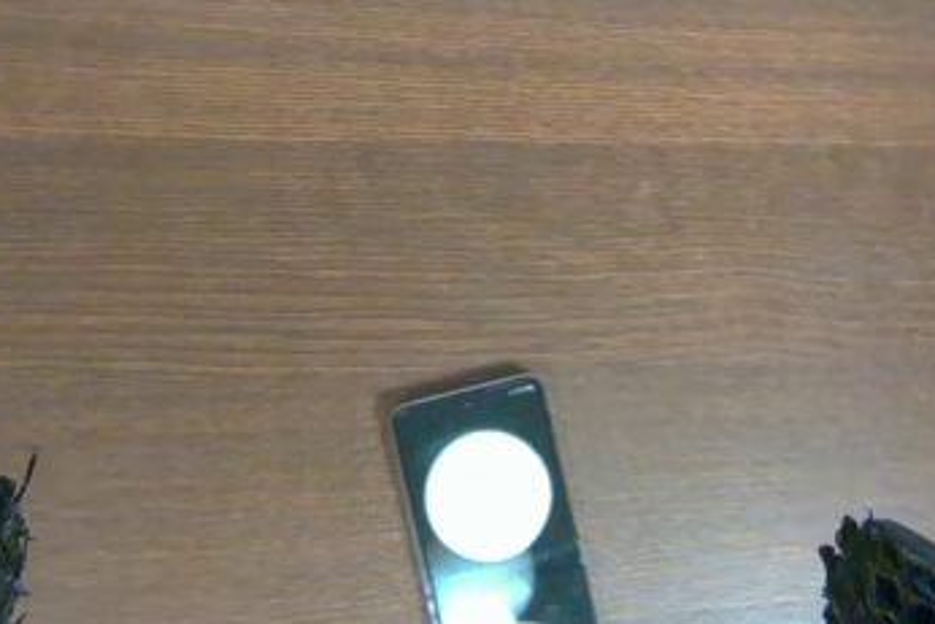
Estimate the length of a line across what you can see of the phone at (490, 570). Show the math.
True size ≈ 7.0 cm
Endpoints: (425, 585), (578, 550)
Size in the image = √((578 − 425)² + (585 − 550)²) = 157 px
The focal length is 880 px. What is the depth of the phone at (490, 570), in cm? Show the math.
Depth = focal length × true size ÷ size in the image = 880 × 7.0 ÷ 157 = 39.2 cm
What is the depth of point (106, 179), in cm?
38.2
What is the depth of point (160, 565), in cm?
36.6
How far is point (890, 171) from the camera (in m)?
0.451
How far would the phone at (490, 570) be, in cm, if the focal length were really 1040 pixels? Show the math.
Depth = focal length × true size ÷ size in the image = 1040 × 7.0 ÷ 157 = 46.4 cm
